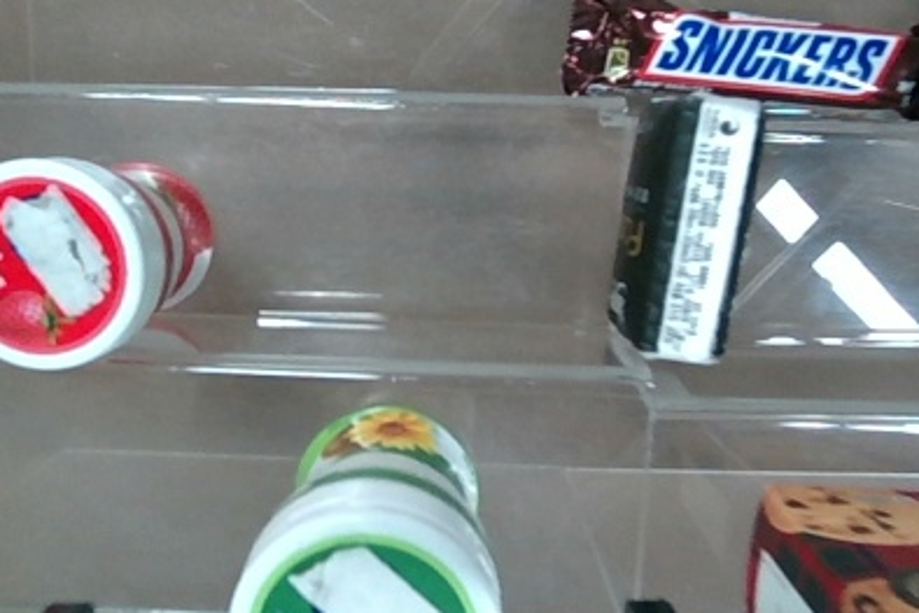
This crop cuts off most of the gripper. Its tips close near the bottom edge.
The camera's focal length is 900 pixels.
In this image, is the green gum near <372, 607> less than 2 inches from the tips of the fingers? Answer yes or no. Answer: Yes
